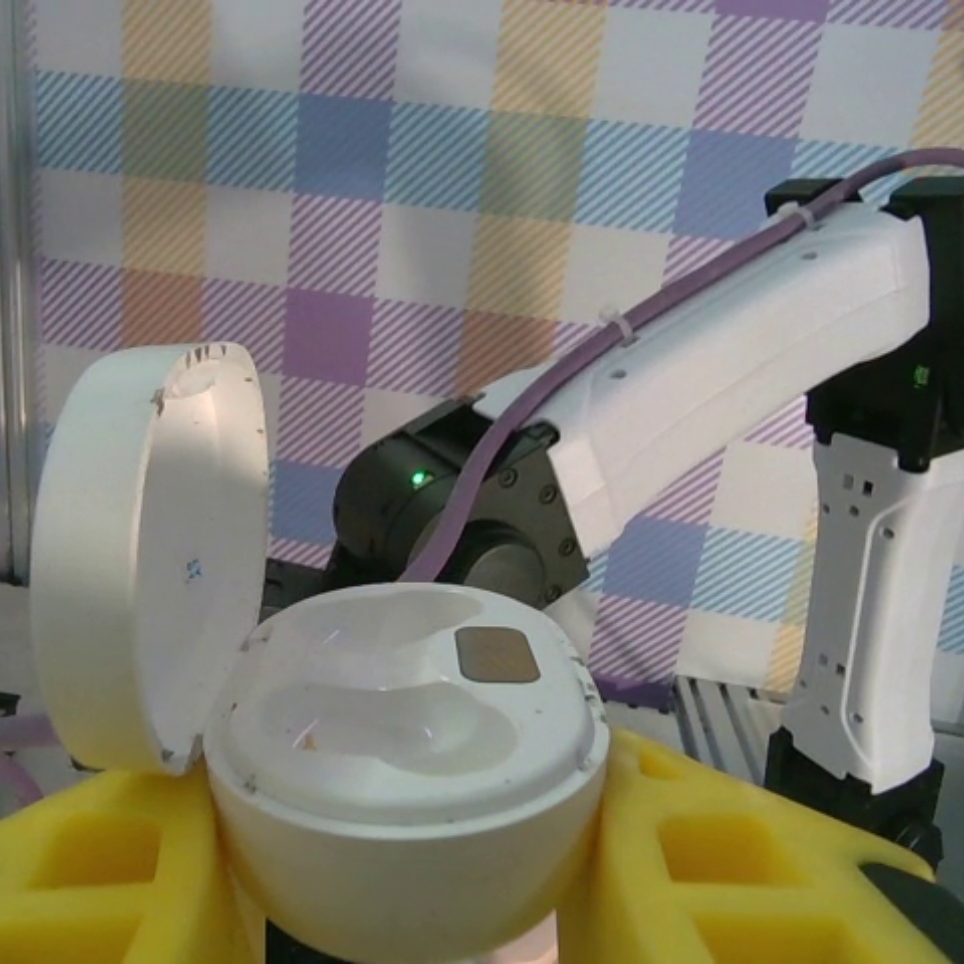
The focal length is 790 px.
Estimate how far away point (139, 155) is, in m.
0.766
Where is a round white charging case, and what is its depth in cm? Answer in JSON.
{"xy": [404, 738], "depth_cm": 6.8}
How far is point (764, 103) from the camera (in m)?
0.665
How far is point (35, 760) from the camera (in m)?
0.578
